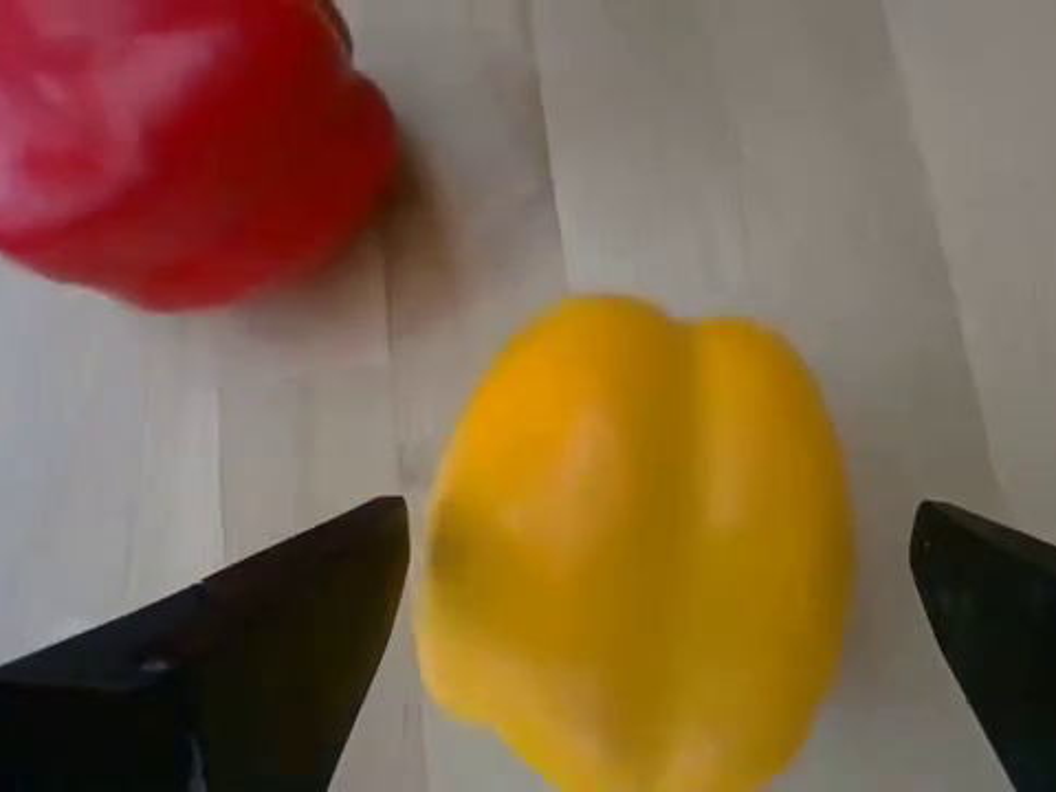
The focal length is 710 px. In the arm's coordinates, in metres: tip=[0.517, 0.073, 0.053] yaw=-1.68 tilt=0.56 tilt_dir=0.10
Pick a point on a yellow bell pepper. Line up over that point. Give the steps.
Yellow bell pepper: pixel (636, 592)
Where the gripper would land: (668, 527)
Offset right in the picture ≈ -0.004 m
Offset up in the picture ≈ -0.009 m
Picture right, in the arm's axes = (cos(yaw), sin(yaw)) = (cos(-1.68), sin(-1.68)) = (-0.109, -0.994)
Picture up, in the arm's axes = (-sin(yaw), cos(yaw)) = (0.994, -0.109)
Move = offset right * picture right + offset up * picture up = -0.004 * (-0.109, -0.994) + (-0.009) * (0.994, -0.109) = (-0.009, 0.005) m
Goal = tip + move = (0.517, 0.073) + (-0.009, 0.005) = (0.508, 0.078) m
Length of the move = sqrt((-0.009)^2 + 0.005^2) = 0.010 m
Lined up before the move (within 0.02 m)? 0.010 < 0.02, so yes
